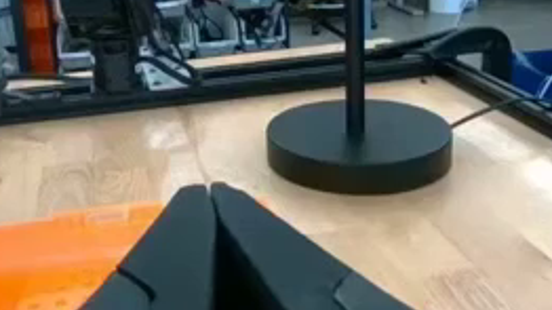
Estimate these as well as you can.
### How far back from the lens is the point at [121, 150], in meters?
0.634 meters

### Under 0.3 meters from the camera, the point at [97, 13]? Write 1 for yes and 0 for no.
0

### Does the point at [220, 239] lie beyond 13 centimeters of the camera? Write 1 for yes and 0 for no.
0

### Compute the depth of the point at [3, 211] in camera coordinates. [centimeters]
52.3 centimeters

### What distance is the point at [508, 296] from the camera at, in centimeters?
43.1 centimeters

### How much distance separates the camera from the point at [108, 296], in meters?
0.068 meters

